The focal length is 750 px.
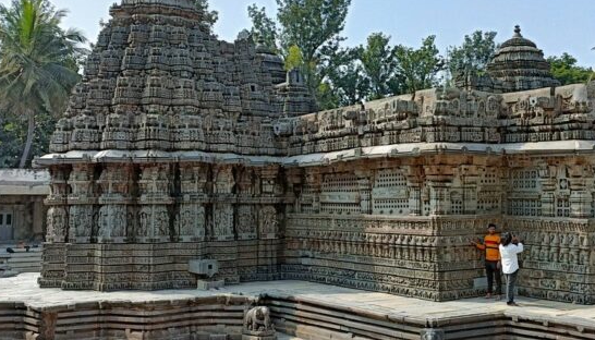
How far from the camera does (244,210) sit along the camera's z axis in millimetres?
16169

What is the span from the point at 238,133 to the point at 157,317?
471 cm

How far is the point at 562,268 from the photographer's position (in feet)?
37.6

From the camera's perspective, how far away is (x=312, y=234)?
15591 millimetres

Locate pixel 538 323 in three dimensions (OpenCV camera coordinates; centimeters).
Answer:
(328, 208, 1000)

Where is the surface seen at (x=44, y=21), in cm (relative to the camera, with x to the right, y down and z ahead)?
(-1140, -677, 3500)

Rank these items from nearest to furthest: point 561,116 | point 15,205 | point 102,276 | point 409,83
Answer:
point 561,116 → point 102,276 → point 15,205 → point 409,83

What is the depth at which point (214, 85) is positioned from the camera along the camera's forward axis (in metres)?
16.3

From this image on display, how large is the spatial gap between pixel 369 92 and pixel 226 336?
83.8 ft

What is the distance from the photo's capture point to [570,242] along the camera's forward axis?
11.4 m

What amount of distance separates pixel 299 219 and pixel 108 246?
3866 mm

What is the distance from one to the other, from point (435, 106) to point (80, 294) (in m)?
7.37

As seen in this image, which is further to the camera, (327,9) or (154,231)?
(327,9)

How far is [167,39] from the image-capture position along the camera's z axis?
16332mm

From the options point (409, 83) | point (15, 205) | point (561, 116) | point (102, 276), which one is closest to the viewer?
point (561, 116)

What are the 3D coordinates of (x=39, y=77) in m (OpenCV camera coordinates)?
(-10.68, -3.87, 32.37)

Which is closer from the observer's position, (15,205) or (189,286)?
(189,286)

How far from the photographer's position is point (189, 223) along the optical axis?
15437 mm

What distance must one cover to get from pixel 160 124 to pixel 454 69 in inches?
1001

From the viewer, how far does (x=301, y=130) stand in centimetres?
1618

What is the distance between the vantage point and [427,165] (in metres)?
12.2

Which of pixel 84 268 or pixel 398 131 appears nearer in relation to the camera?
pixel 398 131

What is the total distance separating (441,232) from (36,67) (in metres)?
25.0
